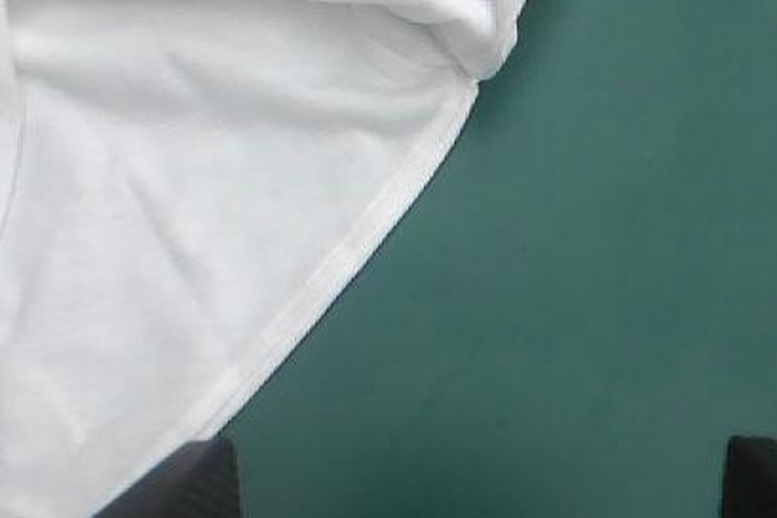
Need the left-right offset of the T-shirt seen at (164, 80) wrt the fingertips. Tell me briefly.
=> About 9.8 centimeters to the left, I think.
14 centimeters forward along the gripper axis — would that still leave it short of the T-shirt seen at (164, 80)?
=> Yes.
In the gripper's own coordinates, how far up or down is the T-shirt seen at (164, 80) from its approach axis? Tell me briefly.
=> Target offset 2.0 centimeters up.
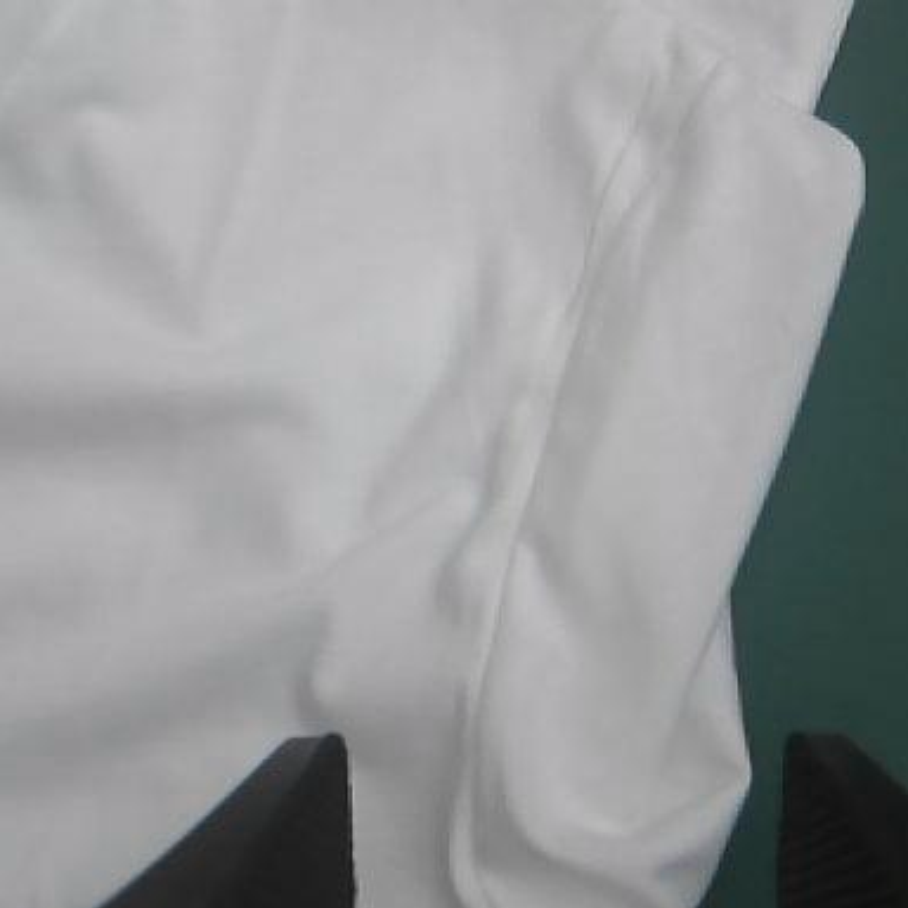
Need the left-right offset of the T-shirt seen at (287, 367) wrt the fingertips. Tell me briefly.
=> About 6.5 centimeters to the left, I think.
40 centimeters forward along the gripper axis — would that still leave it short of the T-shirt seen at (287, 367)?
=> No.
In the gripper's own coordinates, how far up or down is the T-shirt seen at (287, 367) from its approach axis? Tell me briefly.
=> Target offset 0.5 centimeters up.
